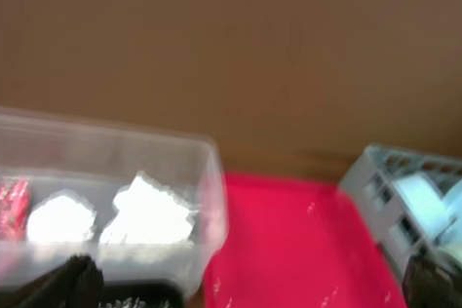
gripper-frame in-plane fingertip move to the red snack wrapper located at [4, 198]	Left 0.32 m / down 0.15 m.
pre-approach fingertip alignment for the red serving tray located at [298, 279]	Right 0.07 m / down 0.28 m.
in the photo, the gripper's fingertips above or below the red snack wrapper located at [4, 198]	Below.
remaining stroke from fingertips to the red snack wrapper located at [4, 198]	0.27 m.
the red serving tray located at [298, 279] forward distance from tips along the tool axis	0.26 m.
